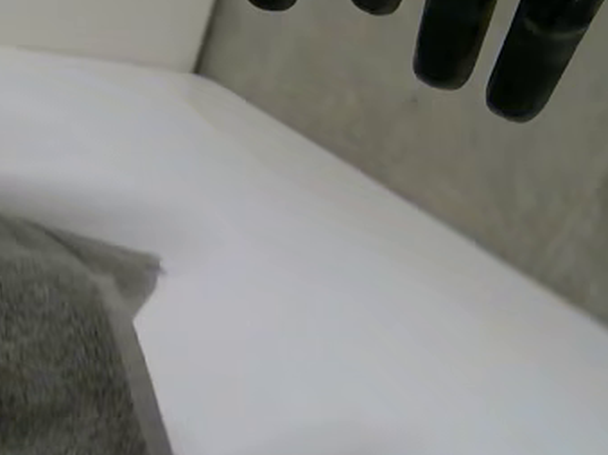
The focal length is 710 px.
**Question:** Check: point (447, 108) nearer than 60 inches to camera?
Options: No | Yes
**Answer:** Yes

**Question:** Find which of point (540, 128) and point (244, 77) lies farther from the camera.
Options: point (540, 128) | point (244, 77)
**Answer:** point (244, 77)

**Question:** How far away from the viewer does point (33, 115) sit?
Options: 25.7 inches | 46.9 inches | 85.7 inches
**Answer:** 25.7 inches

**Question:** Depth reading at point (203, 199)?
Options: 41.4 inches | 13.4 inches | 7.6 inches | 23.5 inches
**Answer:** 23.5 inches

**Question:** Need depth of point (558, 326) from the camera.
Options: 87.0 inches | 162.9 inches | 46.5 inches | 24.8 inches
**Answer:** 24.8 inches

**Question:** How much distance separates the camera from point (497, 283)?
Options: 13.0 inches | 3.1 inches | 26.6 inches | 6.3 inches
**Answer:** 26.6 inches

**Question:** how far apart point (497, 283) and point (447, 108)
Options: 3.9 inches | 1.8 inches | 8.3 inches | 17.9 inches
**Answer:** 8.3 inches

